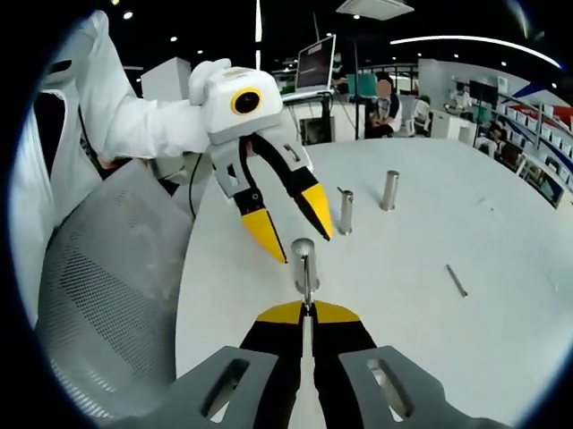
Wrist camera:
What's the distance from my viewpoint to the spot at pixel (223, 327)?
Somewhere near 16.1 centimetres.

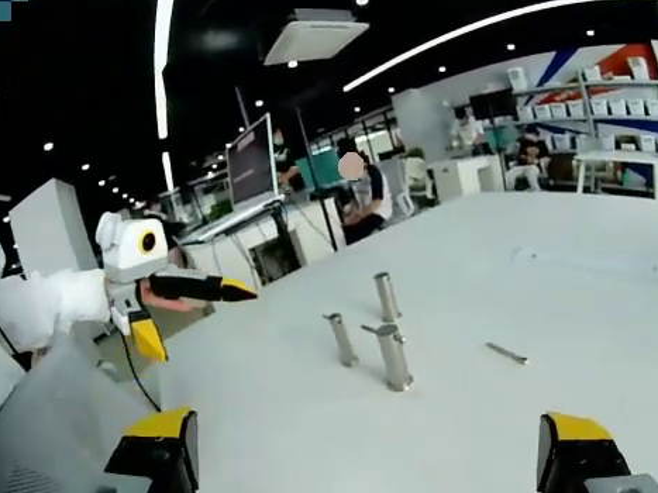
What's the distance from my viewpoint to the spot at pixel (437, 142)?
Somewhere near 528.1 centimetres.

